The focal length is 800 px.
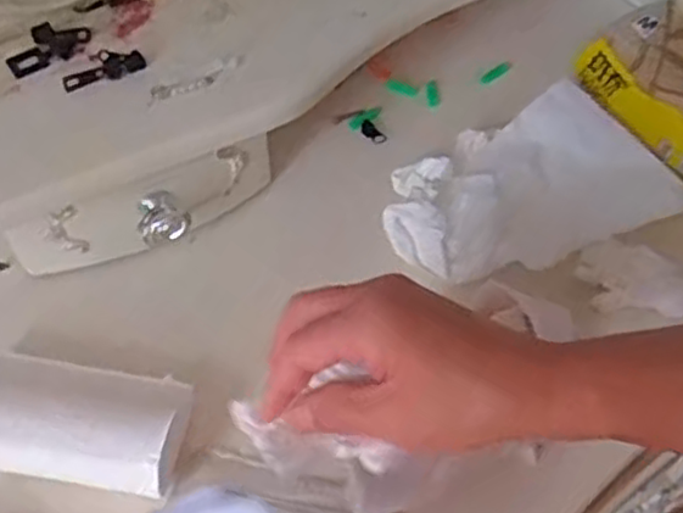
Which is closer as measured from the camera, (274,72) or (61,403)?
(61,403)

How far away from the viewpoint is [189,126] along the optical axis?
479 mm

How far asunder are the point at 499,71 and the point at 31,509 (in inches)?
17.82

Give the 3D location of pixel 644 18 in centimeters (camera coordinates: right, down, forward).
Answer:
(21.3, -16.7, 57.1)

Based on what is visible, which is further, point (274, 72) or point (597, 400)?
point (274, 72)

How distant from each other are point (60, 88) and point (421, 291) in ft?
0.905

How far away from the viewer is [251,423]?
35.5 centimetres

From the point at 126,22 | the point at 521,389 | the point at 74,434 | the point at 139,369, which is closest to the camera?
the point at 521,389

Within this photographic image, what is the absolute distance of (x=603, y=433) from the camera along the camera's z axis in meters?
0.308

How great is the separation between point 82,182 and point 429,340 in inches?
10.07

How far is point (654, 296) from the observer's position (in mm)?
484

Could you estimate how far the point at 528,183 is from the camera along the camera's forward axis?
1.777 feet

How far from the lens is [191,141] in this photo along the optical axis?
1.582 ft

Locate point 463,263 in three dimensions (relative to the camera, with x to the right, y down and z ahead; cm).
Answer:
(7.7, 0.5, 50.8)

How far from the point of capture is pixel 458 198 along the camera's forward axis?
1.670ft

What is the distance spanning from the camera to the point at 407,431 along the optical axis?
30.8 centimetres

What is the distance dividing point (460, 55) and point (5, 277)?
365mm

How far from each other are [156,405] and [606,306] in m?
0.274

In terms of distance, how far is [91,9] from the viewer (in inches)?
20.83

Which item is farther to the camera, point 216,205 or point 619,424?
point 216,205

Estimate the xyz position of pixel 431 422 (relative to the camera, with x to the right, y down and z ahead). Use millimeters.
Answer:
(34, 63, 305)

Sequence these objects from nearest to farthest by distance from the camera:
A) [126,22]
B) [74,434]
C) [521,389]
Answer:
[521,389] → [74,434] → [126,22]

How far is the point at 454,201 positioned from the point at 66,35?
0.878 feet
